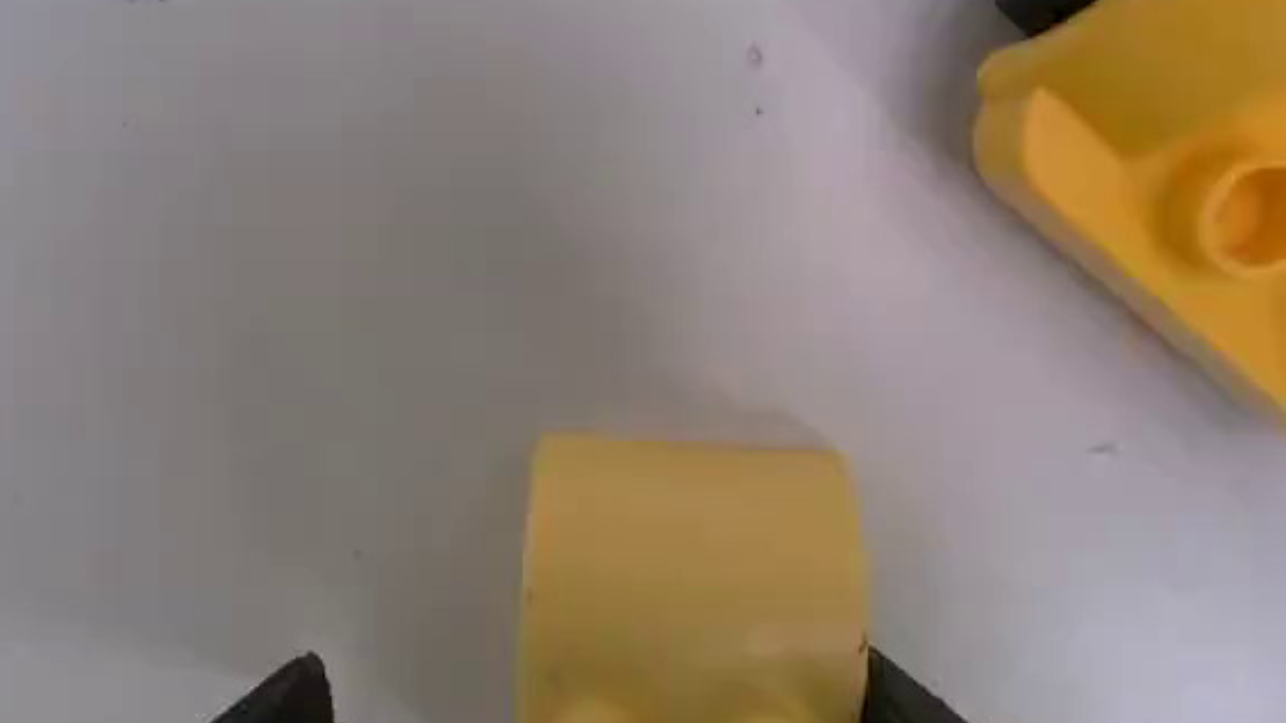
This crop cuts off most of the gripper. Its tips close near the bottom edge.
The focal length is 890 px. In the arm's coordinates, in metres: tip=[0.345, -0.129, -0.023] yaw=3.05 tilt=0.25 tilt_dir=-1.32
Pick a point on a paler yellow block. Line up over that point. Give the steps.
Paler yellow block: at (691, 640)
Where the gripper would land: (582, 699)
Gap right in the picture: about 0.010 m
Gap up in the picture: about 0.017 m
Picture right, in the arm's axes = (cos(yaw), sin(yaw)) = (cos(3.05), sin(3.05)) = (-0.996, 0.091)
Picture up, in the arm's axes = (-sin(yaw), cos(yaw)) = (-0.091, -0.996)
Move = gap right * picture right + gap up * picture up = 0.010 * (-0.996, 0.091) + 0.017 * (-0.091, -0.996) = (-0.012, -0.016) m
Goal = tip + move = (0.345, -0.129) + (-0.012, -0.016) = (0.333, -0.145) m
Length of the move = sqrt((-0.012)^2 + (-0.016)^2) = 0.02000 m
Lined up before the move (within 0.02 m)? 0.02000 >= 0.02, so no
